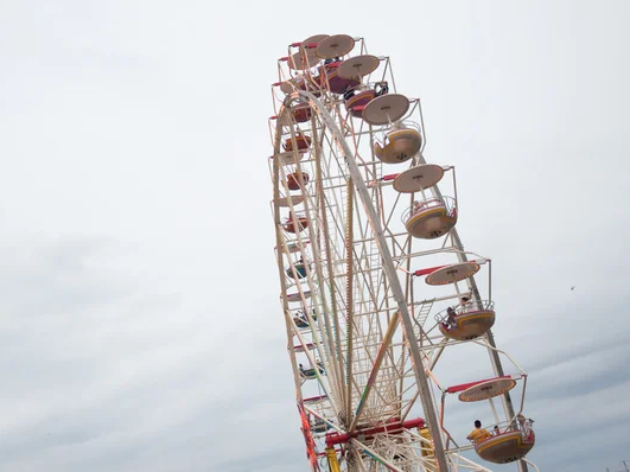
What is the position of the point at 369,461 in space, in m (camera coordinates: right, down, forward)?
(1.76, 7.30, 21.22)

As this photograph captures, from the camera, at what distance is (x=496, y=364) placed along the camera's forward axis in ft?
55.8

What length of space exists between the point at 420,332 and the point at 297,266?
13927mm

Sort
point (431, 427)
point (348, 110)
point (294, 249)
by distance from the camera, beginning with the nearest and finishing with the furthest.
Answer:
point (431, 427) < point (348, 110) < point (294, 249)

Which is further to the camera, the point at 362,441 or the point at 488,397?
the point at 362,441

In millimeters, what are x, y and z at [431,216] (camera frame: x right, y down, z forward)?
(2686, -452, 15207)

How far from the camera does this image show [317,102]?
54.3 feet

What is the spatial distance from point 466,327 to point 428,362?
1.41m

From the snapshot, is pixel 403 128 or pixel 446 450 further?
pixel 403 128

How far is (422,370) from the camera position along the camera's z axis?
12.4 meters

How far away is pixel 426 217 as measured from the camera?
1524 centimetres

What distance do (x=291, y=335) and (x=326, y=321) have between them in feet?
21.6

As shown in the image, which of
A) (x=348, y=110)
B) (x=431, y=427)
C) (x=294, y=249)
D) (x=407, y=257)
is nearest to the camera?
(x=431, y=427)

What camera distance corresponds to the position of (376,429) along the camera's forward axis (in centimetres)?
1994

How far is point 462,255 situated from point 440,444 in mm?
6406

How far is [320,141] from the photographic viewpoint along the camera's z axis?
16.9 meters

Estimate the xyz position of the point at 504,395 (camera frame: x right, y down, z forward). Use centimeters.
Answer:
(470, 395, 1634)

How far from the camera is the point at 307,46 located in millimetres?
22483

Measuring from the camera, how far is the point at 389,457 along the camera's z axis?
19.4m

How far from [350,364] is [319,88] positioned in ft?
30.5

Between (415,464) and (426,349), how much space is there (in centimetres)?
544

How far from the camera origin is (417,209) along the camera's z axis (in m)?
15.6

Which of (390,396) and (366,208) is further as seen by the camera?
(390,396)
